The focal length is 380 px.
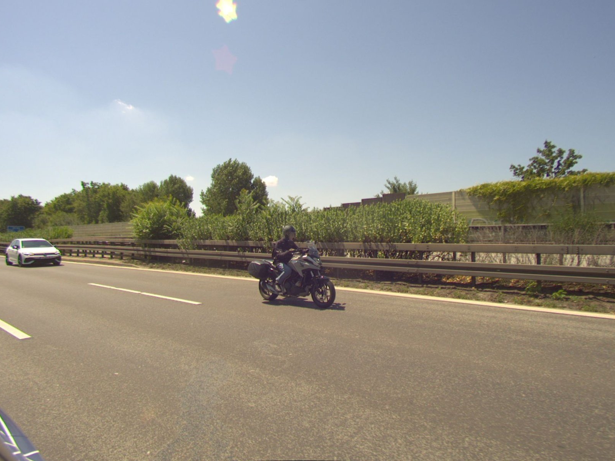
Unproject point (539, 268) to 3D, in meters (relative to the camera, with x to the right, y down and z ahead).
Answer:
(5.31, 0.84, 8.82)

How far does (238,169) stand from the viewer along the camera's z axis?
62137 millimetres

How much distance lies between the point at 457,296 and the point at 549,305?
1.80m

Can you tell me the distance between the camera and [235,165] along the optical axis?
203ft

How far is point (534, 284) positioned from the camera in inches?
334

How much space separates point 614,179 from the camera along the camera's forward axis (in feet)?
76.3

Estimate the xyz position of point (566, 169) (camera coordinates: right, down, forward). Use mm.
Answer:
(20348, -4694, 30259)

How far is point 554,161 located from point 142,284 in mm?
32865

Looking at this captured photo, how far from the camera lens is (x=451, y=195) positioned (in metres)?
29.5

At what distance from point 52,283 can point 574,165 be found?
35191mm

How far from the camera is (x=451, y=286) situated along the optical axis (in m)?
9.50

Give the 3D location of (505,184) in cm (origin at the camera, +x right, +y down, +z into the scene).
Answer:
(1404, -321, 2737)

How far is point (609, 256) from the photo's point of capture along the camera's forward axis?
7.32 meters

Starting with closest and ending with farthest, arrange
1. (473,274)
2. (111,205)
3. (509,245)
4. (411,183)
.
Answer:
(473,274) → (509,245) → (411,183) → (111,205)

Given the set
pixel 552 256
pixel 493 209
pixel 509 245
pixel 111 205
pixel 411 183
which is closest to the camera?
pixel 552 256

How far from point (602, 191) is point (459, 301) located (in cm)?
2144

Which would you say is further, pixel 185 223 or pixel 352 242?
pixel 185 223

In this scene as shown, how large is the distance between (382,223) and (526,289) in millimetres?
3741

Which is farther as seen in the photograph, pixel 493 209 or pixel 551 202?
pixel 493 209

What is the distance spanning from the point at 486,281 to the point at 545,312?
6.67ft

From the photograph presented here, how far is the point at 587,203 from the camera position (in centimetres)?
2414

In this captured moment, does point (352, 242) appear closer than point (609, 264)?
No

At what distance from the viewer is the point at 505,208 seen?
27.1m
